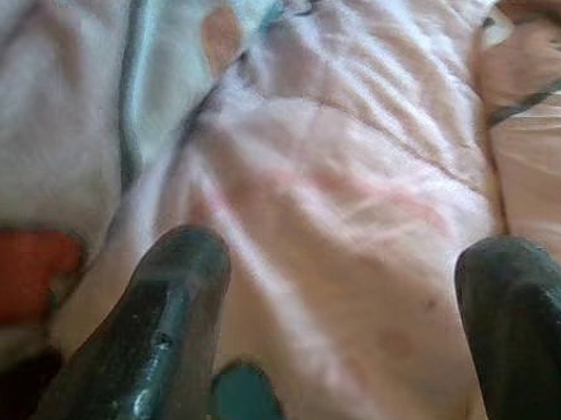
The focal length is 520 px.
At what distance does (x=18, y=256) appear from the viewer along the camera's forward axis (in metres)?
0.215

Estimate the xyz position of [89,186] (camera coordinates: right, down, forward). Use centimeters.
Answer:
(-7.9, -1.0, 21.6)

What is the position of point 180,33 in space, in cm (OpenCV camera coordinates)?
(-4.8, -8.3, 24.9)

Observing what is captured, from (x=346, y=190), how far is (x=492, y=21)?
0.204 meters

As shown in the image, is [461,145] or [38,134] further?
[461,145]

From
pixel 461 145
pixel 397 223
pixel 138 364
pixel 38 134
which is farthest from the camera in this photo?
pixel 461 145

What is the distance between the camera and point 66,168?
210 mm

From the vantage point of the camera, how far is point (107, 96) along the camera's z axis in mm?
219

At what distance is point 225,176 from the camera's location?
0.250m

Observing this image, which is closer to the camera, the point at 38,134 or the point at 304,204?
the point at 38,134

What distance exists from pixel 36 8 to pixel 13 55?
2.5 cm

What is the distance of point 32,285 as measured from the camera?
226 mm

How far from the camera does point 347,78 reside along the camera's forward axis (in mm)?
301

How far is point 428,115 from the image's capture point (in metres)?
0.293

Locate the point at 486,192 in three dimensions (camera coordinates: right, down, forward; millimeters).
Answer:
(107, -9, 263)

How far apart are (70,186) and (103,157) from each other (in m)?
0.018

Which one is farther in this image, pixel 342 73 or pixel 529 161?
pixel 342 73

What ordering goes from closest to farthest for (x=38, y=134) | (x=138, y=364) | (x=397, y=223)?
1. (x=138, y=364)
2. (x=38, y=134)
3. (x=397, y=223)

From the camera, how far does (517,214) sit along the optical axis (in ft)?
0.807

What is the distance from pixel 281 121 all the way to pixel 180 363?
0.217m

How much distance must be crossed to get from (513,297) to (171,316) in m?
0.050

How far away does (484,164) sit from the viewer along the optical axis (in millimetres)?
276

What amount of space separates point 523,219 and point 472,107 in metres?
0.090
